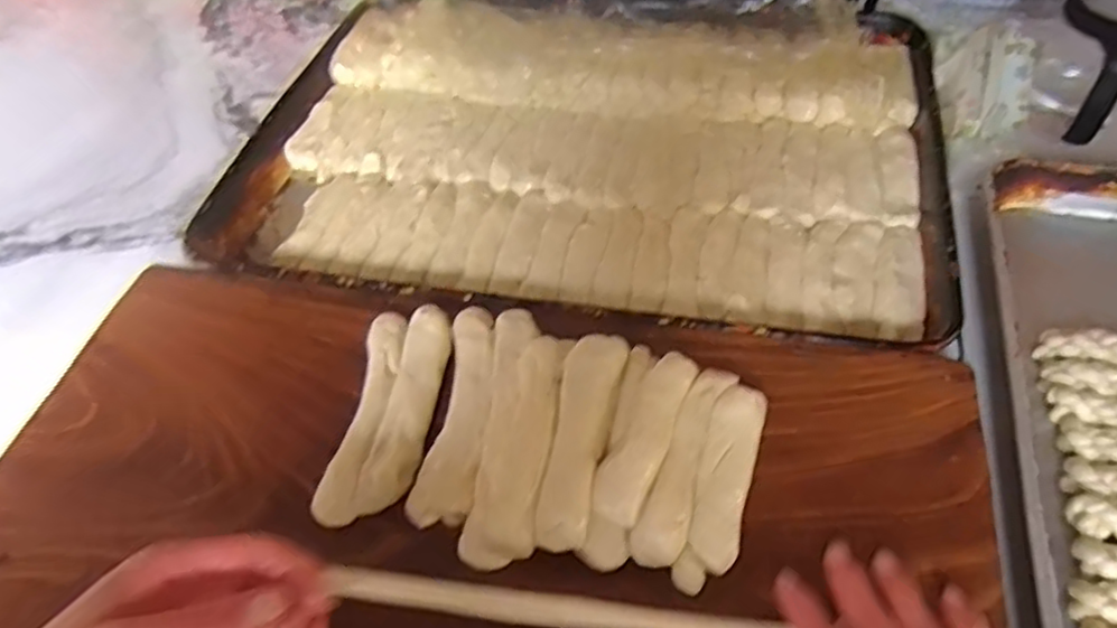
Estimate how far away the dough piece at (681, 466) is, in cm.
41.4
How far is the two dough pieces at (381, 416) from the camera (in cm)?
45.1
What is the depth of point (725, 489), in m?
0.403
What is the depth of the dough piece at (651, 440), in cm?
41.6
